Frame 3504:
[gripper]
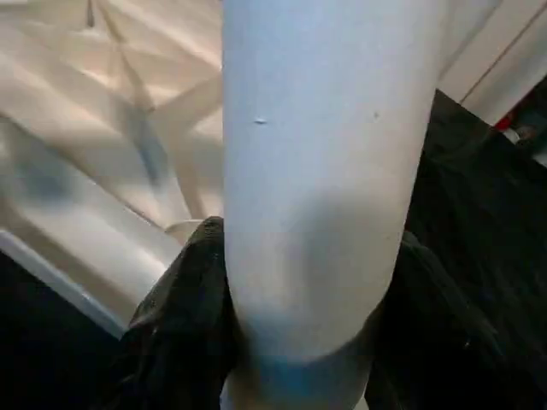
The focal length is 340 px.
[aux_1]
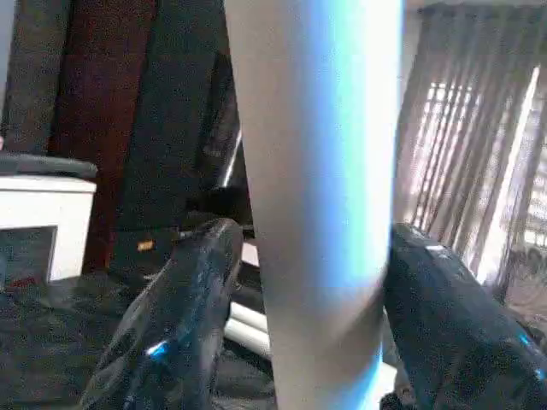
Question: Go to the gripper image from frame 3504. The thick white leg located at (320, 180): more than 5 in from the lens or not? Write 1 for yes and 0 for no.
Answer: 0

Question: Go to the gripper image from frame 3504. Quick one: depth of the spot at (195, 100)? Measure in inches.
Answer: approximately 12.0 in

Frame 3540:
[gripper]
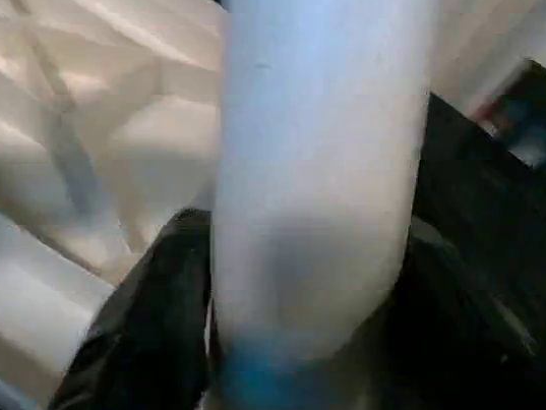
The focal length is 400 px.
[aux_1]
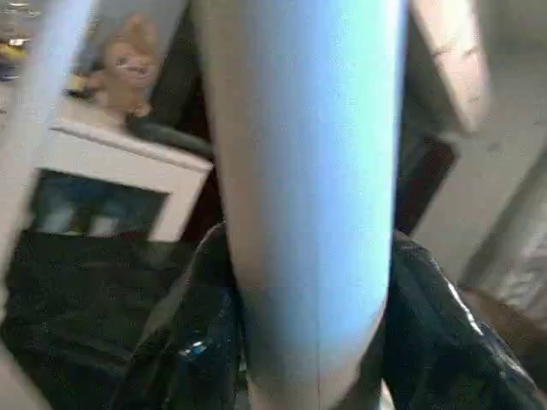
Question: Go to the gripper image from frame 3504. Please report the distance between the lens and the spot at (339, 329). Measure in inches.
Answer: approximately 2.9 in

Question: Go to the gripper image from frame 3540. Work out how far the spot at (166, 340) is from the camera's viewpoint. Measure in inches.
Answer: approximately 2.4 in

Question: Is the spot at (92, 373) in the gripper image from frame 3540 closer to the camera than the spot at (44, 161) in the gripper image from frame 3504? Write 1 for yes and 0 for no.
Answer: 1

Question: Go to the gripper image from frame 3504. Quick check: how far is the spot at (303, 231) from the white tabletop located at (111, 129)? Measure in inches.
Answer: approximately 9.7 in

